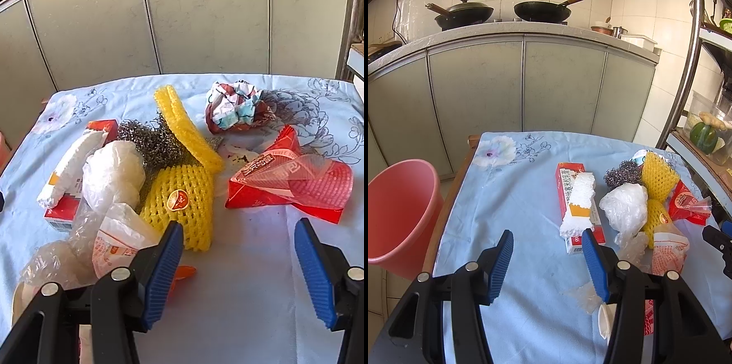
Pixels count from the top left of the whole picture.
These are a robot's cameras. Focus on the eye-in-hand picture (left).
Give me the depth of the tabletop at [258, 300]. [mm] Somewhere near 162 mm.
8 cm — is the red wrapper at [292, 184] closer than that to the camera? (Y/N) N
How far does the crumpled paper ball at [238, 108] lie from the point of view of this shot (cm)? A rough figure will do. It's 24 cm away.
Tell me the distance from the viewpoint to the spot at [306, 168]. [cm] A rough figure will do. The spot at [306, 168] sits about 17 cm away.
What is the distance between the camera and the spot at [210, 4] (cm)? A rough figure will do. 64 cm or so.
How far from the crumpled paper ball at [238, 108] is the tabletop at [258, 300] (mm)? Around 179 mm, point to point.
